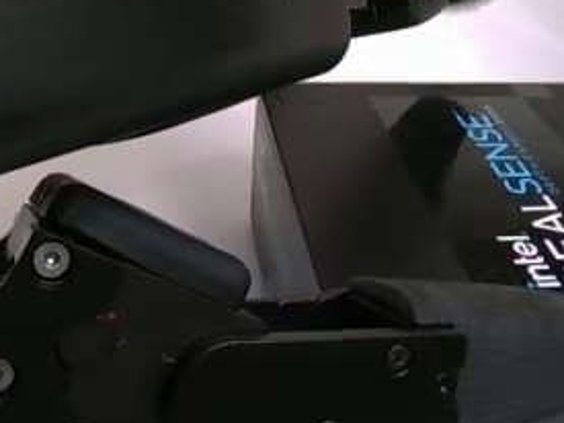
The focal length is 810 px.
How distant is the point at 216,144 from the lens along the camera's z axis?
0.272m

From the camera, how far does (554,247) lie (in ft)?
0.526

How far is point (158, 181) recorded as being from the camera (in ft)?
0.828

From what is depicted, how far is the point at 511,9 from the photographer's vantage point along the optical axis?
384 mm

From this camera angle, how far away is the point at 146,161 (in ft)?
0.854

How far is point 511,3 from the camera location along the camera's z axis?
0.389 meters

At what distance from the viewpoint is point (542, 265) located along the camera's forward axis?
0.510 feet

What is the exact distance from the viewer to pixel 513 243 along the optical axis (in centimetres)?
15.9

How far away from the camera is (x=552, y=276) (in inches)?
6.04
